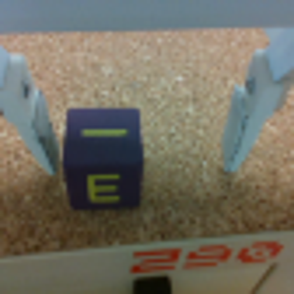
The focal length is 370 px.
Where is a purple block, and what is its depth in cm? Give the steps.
Pixel: (103, 148)
Opposite edges: (103, 110), (103, 208)
Span in the image = 208 - 110 = 98 px
Actual span ~ 4.6 cm
Distance = focal length * actual span / span in the image = 370 * 4.6 / 98 = 17.4 cm
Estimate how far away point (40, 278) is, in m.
0.186
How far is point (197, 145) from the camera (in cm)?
21.2
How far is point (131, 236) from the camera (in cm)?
17.4
